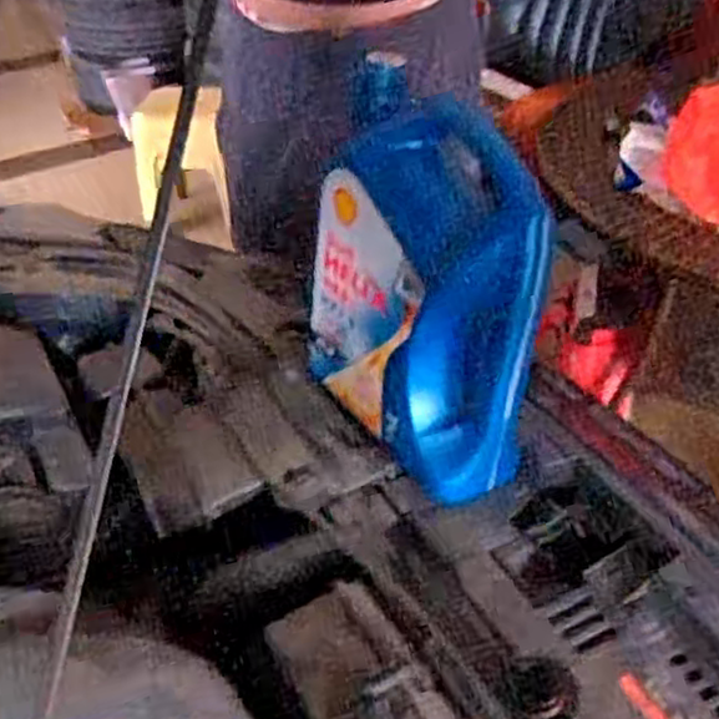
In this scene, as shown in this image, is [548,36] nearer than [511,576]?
No

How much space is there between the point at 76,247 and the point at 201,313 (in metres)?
0.210

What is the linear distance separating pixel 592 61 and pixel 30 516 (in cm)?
173.7

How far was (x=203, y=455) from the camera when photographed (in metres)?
0.745

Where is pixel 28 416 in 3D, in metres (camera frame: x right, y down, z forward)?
(-0.302, 0.053, 0.790)

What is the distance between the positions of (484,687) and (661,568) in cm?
18.3

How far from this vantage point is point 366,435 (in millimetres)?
777

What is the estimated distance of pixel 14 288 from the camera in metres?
0.983

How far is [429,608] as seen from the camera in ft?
2.100

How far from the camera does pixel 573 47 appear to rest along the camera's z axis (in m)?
2.029

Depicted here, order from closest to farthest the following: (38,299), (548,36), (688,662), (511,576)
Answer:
(688,662) < (511,576) < (38,299) < (548,36)

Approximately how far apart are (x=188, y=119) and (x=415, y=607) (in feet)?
7.366

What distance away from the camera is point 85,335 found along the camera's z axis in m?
0.921

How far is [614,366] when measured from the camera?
159.6cm

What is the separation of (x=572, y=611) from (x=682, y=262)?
63.0 cm

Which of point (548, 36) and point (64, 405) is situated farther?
point (548, 36)

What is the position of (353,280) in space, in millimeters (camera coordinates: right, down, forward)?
(-5, -67, 740)

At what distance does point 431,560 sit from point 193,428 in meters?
0.245

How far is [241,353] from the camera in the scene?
0.888 metres

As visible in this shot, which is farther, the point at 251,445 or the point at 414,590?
the point at 251,445

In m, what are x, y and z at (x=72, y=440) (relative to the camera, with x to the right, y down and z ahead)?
(-0.254, 0.072, 0.768)

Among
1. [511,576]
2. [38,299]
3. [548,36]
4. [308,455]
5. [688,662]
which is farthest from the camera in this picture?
[548,36]

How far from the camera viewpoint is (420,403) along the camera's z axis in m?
0.712
